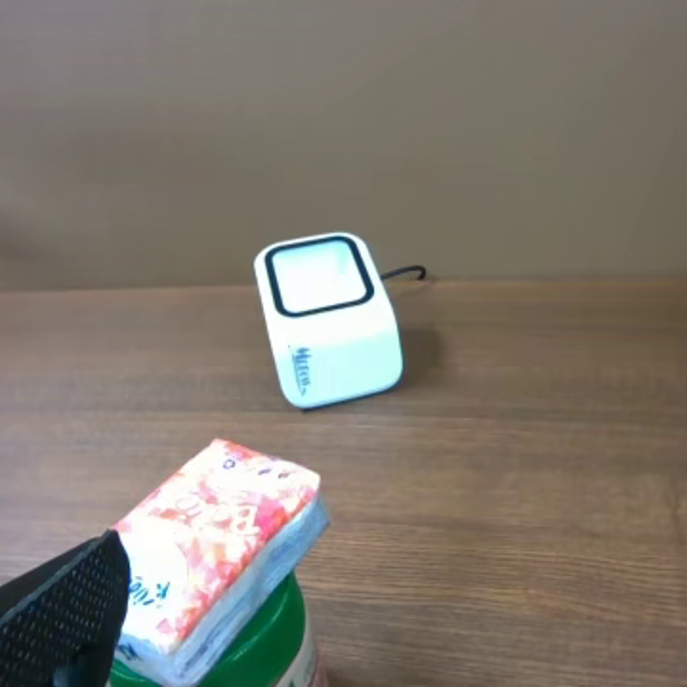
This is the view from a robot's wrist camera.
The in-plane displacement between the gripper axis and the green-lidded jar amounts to 5.1 cm left and 9.0 cm down.
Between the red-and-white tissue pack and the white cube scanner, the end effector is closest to the red-and-white tissue pack.
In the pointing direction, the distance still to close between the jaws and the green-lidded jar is 6.1 cm.
